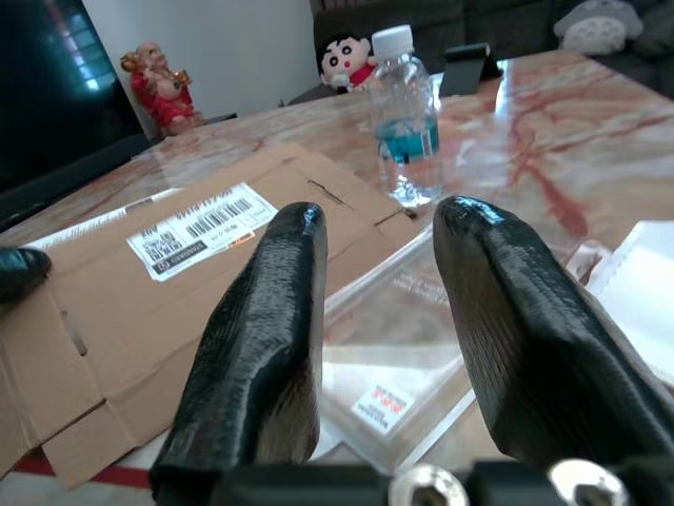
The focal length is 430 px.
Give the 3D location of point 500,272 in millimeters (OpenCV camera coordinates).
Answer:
(25, 4, 64)

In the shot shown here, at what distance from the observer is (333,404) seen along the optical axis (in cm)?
19.9

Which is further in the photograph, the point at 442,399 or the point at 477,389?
the point at 442,399

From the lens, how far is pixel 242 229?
10.32 inches

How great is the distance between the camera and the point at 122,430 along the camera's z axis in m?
0.209

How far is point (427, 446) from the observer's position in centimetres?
17.1

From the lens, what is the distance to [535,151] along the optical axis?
402mm

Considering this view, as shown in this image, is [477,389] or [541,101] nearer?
[477,389]

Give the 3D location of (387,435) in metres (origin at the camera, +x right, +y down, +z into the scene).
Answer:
(0.023, 0.079, 0.179)

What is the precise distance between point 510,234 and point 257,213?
225 millimetres

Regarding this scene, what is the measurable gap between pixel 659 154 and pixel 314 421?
1.277 feet

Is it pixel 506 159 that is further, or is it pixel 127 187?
pixel 127 187

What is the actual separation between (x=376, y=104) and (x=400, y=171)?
0.054 metres

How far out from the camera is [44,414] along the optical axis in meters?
0.215

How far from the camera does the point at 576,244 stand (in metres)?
0.258

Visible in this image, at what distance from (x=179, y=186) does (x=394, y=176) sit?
0.340 meters

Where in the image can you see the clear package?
(395, 359)

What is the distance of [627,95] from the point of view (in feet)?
1.559
